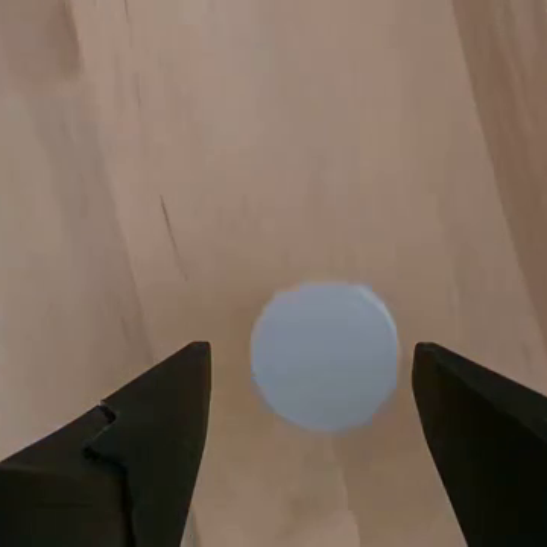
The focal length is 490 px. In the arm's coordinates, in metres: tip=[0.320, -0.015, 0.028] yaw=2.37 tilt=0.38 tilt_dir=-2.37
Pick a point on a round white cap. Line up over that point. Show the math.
Round white cap: pixel (324, 357)
Where the gripper would land: (319, 358)
Gap right in the image ≈ -0.001 m
Gap up in the image ≈ 0.003 m
Image right, in the arm's axes = (cos(yaw), sin(yaw)) = (cos(2.37), sin(2.37)) = (-0.717, 0.697)
Image up, in the arm's axes = (-sin(yaw), cos(yaw)) = (-0.697, -0.717)
Move = gap right × image right + gap up × image up = -0.001 × (-0.717, 0.697) + 0.003 × (-0.697, -0.717) = (-0.001, -0.003) m
New position = tip + move = (0.320, -0.015) + (-0.001, -0.003) = (0.319, -0.018) m
Distance to move = √((-0.001)² + (-0.003)²) = 0.003 m
Already lined up (within 0.02 m)? 0.003 < 0.02, so yes
